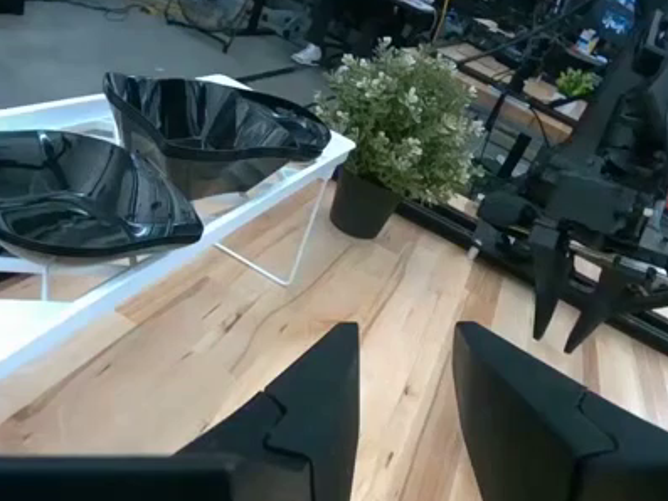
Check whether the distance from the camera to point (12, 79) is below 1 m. no
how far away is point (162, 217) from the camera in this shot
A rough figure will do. 0.23 m
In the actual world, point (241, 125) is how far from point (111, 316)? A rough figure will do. 0.19 m
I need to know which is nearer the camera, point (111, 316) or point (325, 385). point (325, 385)
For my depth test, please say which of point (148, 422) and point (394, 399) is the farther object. point (394, 399)
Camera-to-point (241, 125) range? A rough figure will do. 0.37 m
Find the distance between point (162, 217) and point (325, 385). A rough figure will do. 0.18 m
